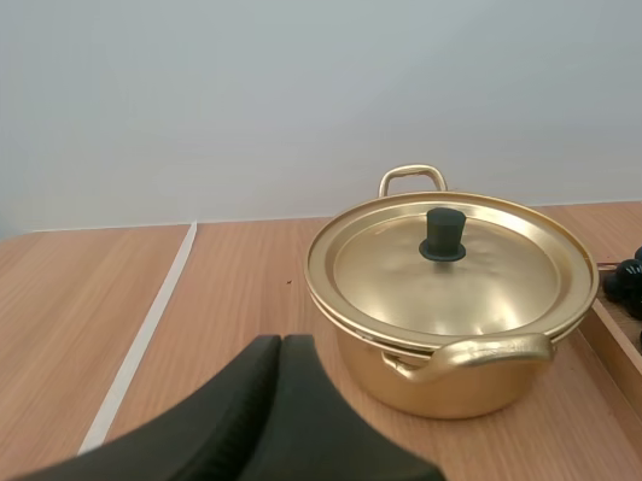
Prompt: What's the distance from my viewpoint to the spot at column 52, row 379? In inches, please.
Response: roughly 12.8 in

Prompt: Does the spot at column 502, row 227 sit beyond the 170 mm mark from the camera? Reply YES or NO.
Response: YES

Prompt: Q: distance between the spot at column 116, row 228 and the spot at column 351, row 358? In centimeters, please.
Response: roughly 35.3 cm

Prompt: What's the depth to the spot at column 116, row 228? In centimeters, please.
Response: roughly 52.1 cm

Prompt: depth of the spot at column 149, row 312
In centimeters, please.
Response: roughly 38.3 cm

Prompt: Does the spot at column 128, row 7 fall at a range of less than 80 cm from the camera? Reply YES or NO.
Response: YES

